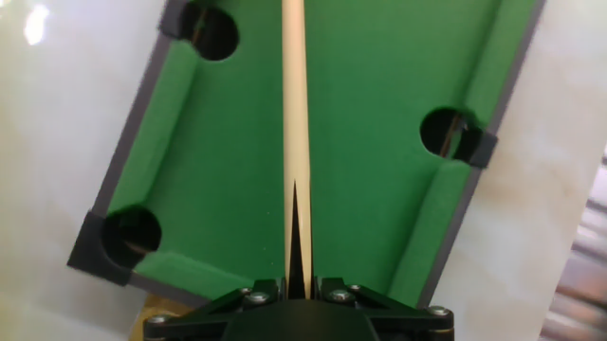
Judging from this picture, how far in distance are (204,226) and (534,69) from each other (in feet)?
0.989

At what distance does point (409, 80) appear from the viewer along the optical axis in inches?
11.86

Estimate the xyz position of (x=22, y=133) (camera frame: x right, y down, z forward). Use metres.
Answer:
(-0.218, -0.026, 0.329)

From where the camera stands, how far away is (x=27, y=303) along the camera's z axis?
0.336 m

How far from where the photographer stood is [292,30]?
0.198 metres

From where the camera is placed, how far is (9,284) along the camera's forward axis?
334mm

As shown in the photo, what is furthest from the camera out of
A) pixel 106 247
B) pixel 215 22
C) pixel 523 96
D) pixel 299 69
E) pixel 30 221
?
pixel 523 96

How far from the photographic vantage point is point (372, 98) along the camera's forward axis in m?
0.300

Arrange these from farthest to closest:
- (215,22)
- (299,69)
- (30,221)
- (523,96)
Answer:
(523,96) > (30,221) > (215,22) > (299,69)

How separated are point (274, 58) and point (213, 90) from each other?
4.6 cm

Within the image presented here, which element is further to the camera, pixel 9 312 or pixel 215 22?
pixel 9 312

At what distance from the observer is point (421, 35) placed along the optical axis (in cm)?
30.0

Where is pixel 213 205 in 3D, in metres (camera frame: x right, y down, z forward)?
(-0.063, 0.026, 0.292)

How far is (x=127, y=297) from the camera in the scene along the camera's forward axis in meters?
0.343

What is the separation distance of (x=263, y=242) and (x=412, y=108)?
5.52 inches

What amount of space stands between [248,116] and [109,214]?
108mm

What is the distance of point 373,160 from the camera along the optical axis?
30.2cm

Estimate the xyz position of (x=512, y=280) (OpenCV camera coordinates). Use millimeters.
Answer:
(180, 100, 375)

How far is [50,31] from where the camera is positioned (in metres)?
0.327

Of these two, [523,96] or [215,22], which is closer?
[215,22]

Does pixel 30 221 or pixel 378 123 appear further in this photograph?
pixel 30 221

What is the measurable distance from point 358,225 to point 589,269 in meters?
0.236
